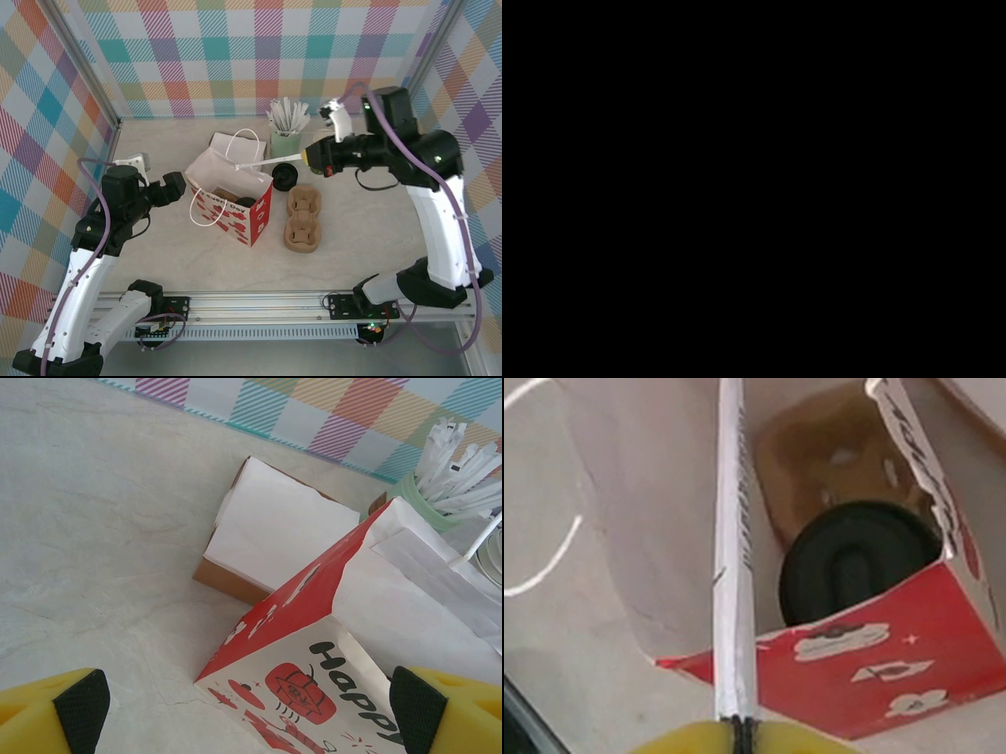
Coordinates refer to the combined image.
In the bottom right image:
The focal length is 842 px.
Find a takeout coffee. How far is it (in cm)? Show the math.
Location: (859, 560)
Edges: (779, 588), (919, 519)
Span in the image = √((919 − 779)² + (588 − 519)²) = 156 px
True span ≈ 8.0 cm
Distance from the camera = focal length × true span ÷ span in the image = 842 × 8.0 ÷ 156 = 43.2 cm
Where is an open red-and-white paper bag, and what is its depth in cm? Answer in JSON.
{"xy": [898, 641], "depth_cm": 34.5}
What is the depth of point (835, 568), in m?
0.43
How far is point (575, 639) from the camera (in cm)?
62.3
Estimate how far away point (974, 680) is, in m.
0.44
